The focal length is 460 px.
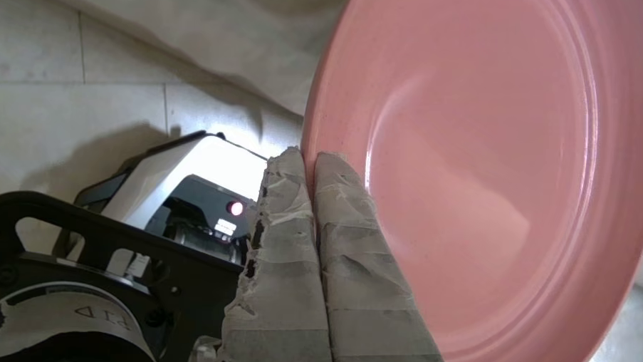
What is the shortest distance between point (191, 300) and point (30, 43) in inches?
36.19

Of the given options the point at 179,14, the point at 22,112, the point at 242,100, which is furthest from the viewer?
the point at 242,100

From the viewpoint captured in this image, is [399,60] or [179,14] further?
[179,14]

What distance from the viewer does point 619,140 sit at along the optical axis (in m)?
0.221

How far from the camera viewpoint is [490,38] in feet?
0.636

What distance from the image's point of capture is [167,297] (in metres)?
0.267

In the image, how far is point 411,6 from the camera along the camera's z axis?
16.9cm

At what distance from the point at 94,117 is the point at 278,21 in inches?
21.30

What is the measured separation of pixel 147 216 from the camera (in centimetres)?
84.3

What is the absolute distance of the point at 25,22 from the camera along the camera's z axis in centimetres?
91.8

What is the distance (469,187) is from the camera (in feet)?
0.660

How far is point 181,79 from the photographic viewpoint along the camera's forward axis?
3.584 ft

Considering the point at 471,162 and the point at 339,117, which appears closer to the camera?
the point at 339,117

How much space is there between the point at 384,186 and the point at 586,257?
10.9 centimetres

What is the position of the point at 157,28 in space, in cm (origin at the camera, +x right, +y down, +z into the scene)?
(-28.8, -26.5, 78.8)

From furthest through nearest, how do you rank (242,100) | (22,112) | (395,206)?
(242,100) → (22,112) → (395,206)

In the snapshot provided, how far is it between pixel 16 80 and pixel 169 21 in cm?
44.3

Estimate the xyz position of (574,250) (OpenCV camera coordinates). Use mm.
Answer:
(115, 32, 224)

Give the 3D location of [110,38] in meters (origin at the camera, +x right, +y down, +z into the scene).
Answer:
(-0.475, -0.320, 1.001)

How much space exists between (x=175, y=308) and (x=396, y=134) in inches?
7.01

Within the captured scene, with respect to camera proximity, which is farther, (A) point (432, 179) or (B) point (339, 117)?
(A) point (432, 179)

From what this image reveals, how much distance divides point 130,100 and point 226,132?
0.799ft

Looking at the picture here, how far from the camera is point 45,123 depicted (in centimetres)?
96.1
